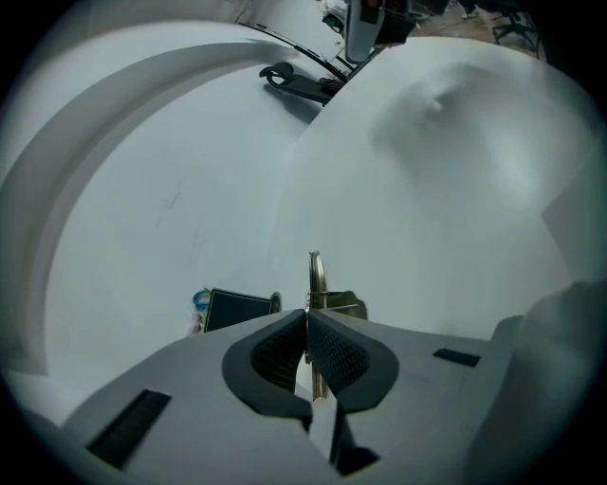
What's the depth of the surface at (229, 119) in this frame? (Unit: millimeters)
454
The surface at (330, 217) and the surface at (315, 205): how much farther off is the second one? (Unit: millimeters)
53
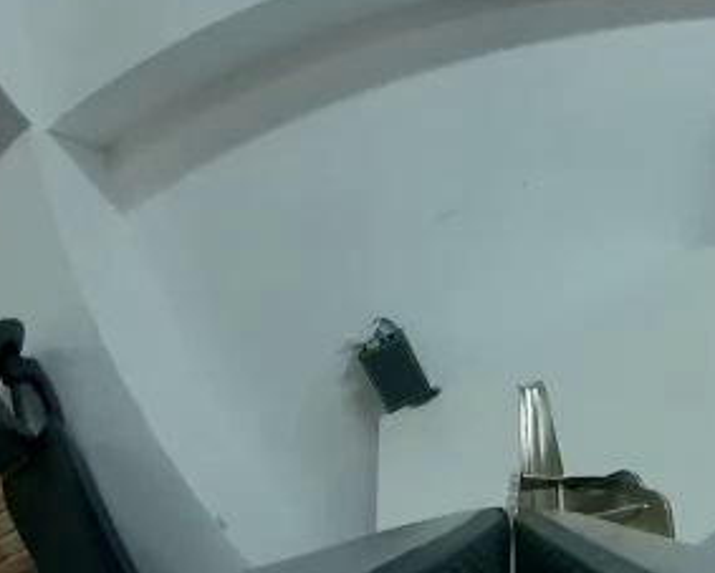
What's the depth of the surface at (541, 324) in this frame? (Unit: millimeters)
768
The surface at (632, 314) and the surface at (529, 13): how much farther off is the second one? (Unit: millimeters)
228
